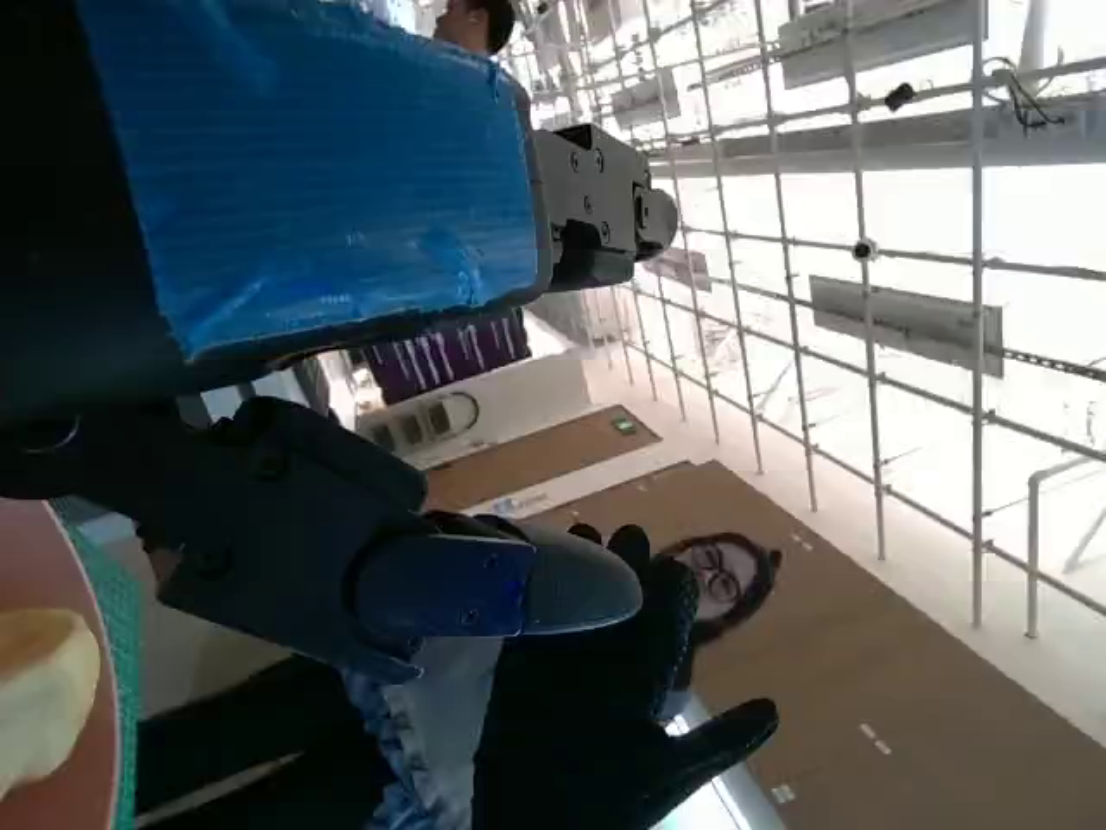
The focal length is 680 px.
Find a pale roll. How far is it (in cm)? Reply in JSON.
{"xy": [38, 701], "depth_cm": 21.7}
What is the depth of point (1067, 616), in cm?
253.7
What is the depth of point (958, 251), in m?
2.604
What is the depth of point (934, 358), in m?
2.905
